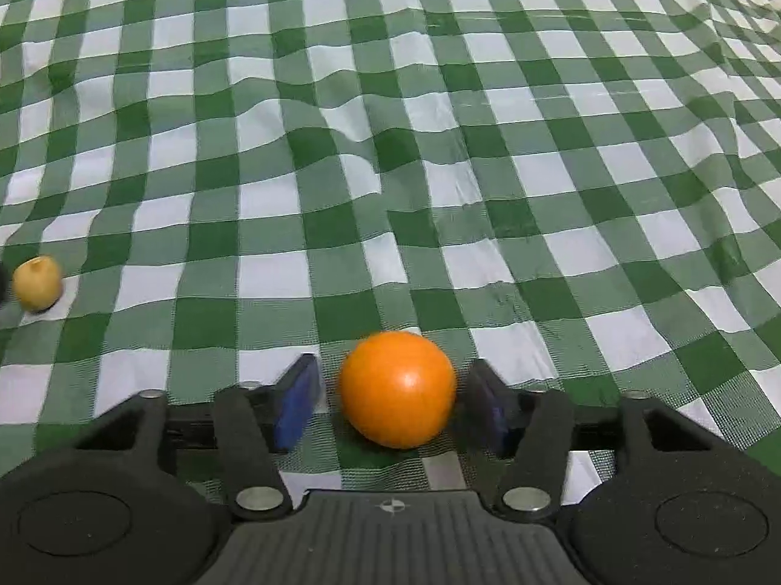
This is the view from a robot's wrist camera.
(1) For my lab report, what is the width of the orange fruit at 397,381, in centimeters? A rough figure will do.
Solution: Something like 3 centimeters.
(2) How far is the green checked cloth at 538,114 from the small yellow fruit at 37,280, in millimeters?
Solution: approx 309 millimeters
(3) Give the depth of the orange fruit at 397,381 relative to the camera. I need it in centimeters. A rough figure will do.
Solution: About 12 centimeters from the camera.
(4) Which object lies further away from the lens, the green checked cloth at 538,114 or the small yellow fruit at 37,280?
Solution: The green checked cloth, it's more distant.
